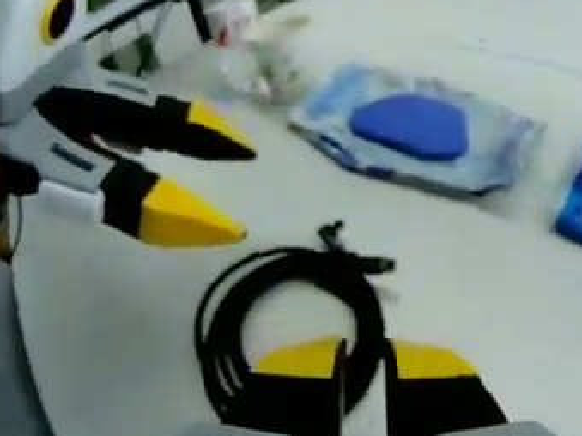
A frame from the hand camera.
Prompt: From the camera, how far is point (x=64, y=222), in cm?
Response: 34.9

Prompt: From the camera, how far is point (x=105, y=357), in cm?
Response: 21.7

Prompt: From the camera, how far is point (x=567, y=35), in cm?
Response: 35.3

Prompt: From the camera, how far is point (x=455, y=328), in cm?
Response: 17.0

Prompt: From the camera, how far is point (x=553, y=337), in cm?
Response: 14.5

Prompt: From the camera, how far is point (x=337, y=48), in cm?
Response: 46.3

